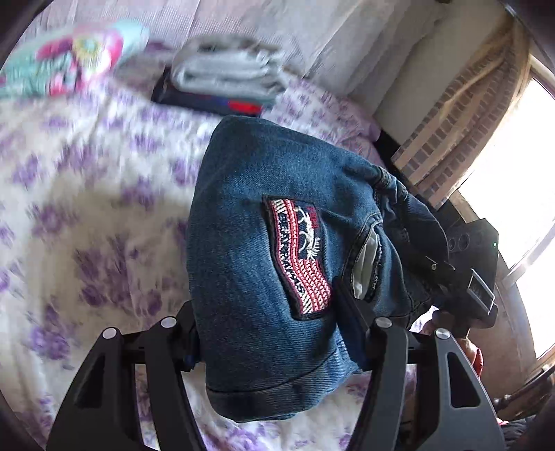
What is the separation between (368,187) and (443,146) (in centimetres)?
74.1

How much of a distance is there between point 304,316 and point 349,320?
0.82 inches

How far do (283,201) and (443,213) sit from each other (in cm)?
89.4

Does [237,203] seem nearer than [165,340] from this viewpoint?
No

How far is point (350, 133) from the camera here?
0.766m

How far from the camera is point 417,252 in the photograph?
15.3cm

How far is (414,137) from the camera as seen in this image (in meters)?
0.637

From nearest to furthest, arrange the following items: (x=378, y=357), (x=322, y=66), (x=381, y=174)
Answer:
(x=378, y=357), (x=381, y=174), (x=322, y=66)

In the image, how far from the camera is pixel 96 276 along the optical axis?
115mm

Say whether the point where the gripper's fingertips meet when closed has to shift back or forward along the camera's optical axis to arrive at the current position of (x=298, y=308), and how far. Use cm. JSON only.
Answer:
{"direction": "back", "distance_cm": 3.8}

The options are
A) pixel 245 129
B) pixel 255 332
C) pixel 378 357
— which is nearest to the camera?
pixel 378 357

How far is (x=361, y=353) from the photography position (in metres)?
0.071

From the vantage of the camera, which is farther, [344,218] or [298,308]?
[344,218]

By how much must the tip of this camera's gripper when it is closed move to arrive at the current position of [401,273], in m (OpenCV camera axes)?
(0.095, 0.000, 0.008)

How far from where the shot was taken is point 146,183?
0.641 feet

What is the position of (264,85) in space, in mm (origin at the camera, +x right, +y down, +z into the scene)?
(-24, -291, 367)

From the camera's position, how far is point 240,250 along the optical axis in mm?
90

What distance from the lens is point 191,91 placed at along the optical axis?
0.323 metres

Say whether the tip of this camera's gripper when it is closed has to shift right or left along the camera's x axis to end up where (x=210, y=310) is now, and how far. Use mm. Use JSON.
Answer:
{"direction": "left", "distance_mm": 27}

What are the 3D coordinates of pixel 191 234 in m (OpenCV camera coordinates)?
(-0.040, 0.003, 0.095)

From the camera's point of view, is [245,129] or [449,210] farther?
[449,210]

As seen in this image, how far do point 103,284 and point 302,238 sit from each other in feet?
0.473

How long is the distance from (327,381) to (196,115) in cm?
42.1

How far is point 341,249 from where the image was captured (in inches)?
4.82

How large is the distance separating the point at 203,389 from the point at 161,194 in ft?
0.603

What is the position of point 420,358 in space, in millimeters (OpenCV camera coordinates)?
(58, 53, 59)

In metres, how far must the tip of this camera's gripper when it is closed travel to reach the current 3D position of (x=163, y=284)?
0.088
